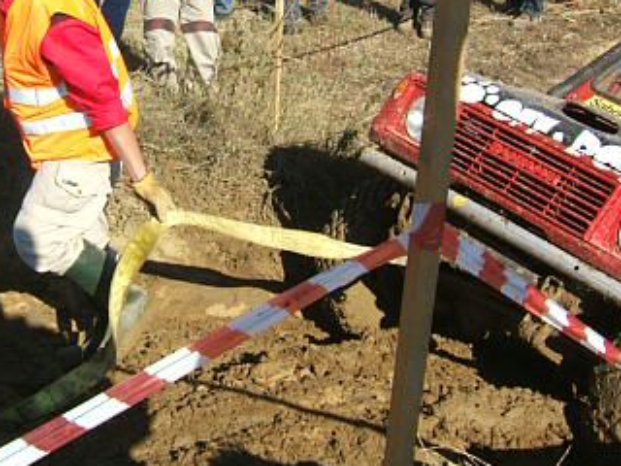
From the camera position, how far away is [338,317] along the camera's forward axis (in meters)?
5.84

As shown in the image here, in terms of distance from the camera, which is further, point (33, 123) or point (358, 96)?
point (358, 96)

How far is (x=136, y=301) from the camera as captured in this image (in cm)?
526

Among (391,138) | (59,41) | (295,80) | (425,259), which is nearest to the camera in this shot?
(425,259)

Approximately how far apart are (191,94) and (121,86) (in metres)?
2.41

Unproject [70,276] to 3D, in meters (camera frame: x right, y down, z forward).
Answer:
(-1.08, 0.20, 5.14)

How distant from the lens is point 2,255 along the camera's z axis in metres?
5.97

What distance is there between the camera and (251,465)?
4.80 meters

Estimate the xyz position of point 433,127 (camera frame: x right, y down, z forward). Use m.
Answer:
(0.29, -0.25, 2.76)

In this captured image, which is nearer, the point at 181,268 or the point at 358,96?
the point at 181,268

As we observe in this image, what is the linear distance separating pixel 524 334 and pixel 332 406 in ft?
3.03

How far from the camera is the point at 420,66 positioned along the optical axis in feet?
30.4

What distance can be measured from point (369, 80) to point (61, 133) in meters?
4.51

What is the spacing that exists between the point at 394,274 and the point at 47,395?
6.50 feet

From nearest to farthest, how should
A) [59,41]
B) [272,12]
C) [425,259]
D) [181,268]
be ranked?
1. [425,259]
2. [59,41]
3. [181,268]
4. [272,12]

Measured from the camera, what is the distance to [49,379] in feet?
18.0

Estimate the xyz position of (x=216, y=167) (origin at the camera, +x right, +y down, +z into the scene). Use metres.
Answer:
(-0.54, -0.37, 6.57)

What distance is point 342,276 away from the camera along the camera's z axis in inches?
128

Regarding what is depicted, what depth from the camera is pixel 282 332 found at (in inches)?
233

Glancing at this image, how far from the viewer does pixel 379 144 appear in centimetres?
540

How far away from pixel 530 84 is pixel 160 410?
5.60 metres

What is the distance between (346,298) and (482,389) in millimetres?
797
